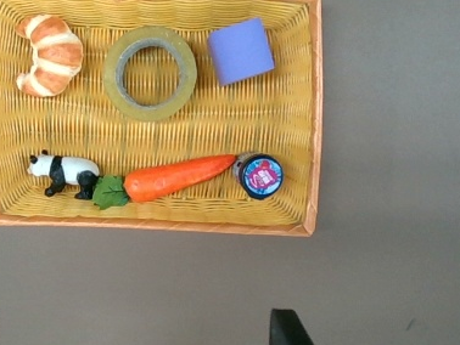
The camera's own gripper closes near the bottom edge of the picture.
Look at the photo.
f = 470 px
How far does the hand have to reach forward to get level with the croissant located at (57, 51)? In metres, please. Around 0.406 m to go.
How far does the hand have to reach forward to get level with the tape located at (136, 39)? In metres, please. Around 0.405 m to go.
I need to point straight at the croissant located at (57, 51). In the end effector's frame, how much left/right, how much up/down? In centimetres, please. The gripper should go 11.2 cm left and 15.5 cm up.
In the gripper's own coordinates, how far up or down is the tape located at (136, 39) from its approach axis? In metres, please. For the arm to point straight at the tape located at (136, 39), its up/down shift in the gripper frame is 0.168 m up.
